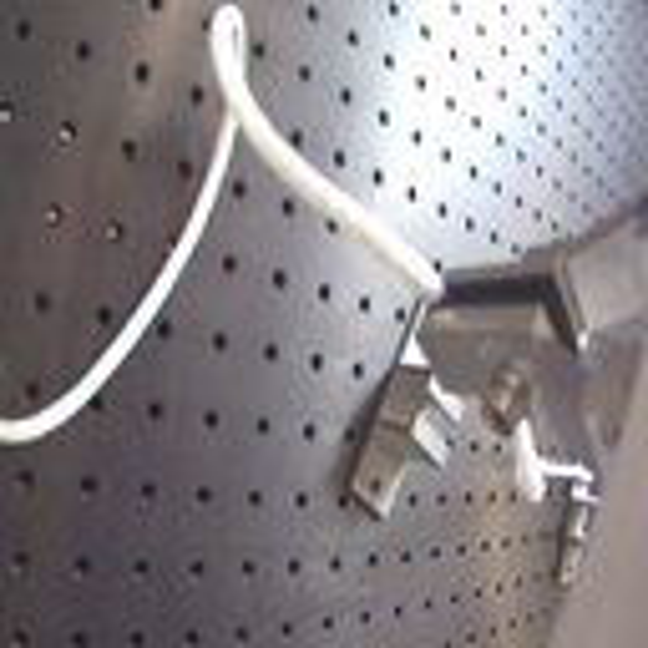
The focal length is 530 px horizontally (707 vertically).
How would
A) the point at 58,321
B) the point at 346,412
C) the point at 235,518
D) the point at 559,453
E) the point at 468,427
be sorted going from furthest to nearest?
the point at 559,453 → the point at 468,427 → the point at 346,412 → the point at 235,518 → the point at 58,321

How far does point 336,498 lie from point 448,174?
0.156m

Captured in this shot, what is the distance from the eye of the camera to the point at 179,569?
0.215 meters

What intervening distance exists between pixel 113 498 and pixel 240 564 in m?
0.064

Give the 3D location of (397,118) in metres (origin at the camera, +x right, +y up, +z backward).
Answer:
(0.038, 0.087, -0.285)

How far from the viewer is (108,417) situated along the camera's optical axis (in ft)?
0.650

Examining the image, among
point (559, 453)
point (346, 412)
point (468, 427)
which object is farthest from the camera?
point (559, 453)

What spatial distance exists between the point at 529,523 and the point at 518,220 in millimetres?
168

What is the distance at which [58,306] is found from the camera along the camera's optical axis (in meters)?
0.186

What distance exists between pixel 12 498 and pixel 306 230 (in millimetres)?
158

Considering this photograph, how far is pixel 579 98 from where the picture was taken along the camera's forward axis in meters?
0.411

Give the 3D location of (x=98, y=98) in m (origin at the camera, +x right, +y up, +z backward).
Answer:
(-0.092, 0.069, -0.192)

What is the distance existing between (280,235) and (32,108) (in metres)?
0.117

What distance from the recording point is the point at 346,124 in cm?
26.4

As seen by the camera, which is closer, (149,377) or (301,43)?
(149,377)

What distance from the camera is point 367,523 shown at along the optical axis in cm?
27.6

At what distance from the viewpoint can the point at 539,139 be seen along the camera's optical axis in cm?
37.0

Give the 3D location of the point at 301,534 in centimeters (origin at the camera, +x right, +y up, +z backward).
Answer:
(-1.3, -7.5, -25.2)

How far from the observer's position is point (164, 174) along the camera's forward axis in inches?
8.26

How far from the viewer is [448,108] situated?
31.6cm

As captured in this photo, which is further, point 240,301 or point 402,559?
point 402,559

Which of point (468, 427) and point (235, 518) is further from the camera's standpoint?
point (468, 427)
